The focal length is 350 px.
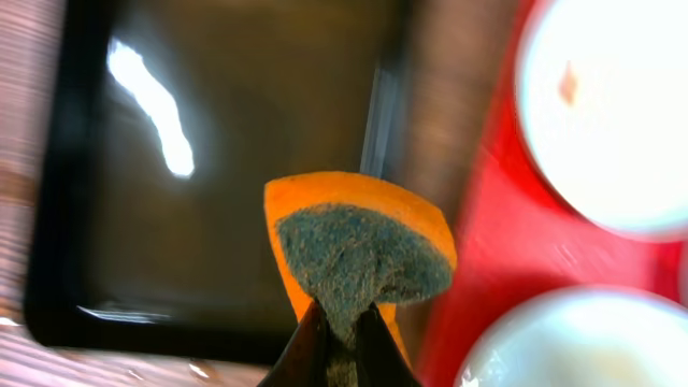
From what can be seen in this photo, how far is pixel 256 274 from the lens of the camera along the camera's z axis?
0.22 metres

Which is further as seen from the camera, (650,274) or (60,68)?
(650,274)

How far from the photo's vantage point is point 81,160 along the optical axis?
0.21 m

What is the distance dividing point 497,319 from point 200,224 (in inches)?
8.33

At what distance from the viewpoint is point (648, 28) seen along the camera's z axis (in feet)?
0.80

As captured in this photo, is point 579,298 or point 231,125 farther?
point 579,298

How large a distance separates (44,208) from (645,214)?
0.39m

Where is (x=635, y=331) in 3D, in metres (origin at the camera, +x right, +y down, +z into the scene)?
(0.208, 0.098, 0.247)

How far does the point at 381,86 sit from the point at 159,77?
0.14 metres

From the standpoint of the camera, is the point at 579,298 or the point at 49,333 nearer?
the point at 49,333

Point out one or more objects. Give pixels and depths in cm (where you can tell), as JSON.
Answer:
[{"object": "black tray", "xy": [216, 216], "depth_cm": 22.1}, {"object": "orange sponge", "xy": [360, 253]}]

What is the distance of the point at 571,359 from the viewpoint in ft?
0.80

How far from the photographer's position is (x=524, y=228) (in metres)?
0.24

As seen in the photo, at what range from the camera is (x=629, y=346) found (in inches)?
9.73

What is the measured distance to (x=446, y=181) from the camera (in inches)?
9.37

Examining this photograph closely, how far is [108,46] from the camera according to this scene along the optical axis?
0.21 metres

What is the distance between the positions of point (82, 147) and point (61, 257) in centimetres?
6.8

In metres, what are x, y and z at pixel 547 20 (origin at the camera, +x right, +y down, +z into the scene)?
(0.134, -0.114, 0.228)
